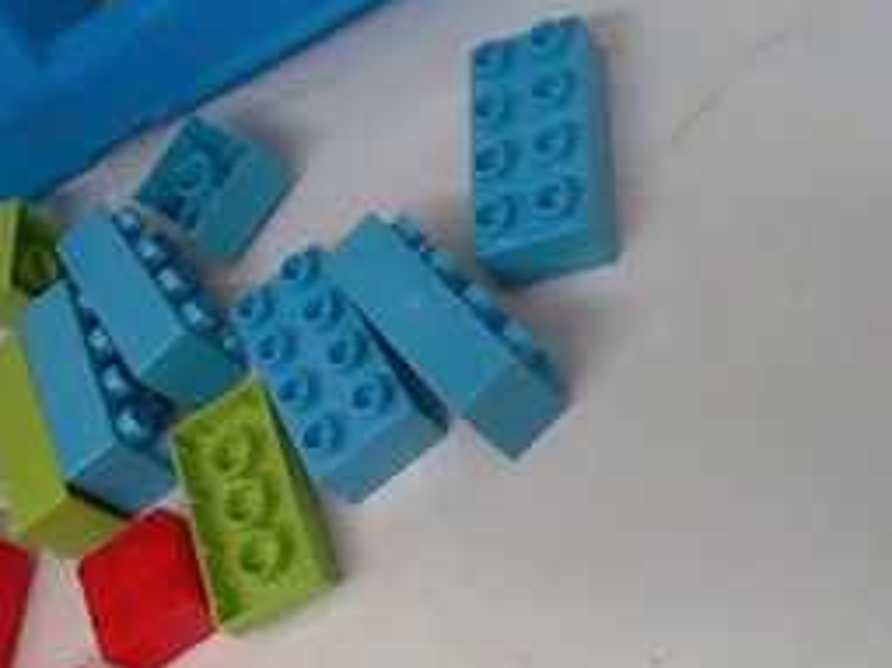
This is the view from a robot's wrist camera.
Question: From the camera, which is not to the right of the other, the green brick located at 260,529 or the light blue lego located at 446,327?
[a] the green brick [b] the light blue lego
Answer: a

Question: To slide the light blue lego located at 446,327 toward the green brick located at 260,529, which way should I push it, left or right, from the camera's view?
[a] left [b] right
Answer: a

